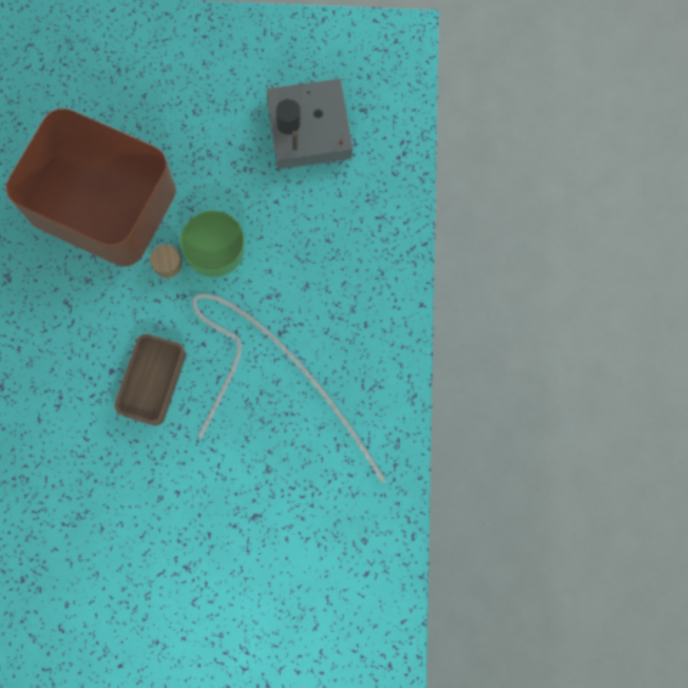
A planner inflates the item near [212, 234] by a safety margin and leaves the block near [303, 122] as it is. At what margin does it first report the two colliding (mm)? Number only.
94
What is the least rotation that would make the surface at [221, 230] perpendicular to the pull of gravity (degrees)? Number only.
0
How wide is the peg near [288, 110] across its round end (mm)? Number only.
30
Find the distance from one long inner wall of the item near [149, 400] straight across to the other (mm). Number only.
52
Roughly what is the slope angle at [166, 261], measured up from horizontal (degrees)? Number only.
1
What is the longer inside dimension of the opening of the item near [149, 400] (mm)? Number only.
94
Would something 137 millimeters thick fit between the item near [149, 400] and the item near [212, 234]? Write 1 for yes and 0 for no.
0
